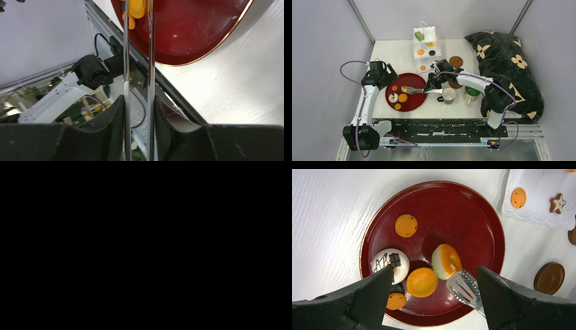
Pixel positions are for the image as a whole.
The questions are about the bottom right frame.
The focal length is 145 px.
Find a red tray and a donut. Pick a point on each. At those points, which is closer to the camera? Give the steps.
Red tray: at (452, 212), depth: about 29.5 cm
Donut: at (446, 261), depth: about 25.1 cm
Depths: 25.1 < 29.5
Answer: donut
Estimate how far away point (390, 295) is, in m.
0.28
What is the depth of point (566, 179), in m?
0.36
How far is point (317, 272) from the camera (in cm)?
25.1
